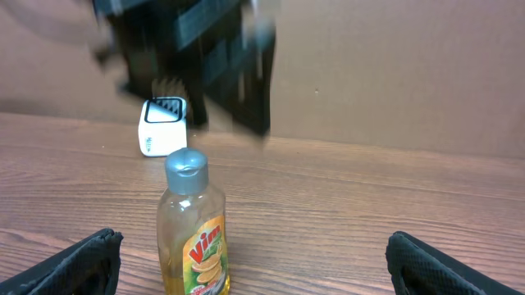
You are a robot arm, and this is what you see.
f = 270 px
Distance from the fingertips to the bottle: one hundred fifteen millimetres.
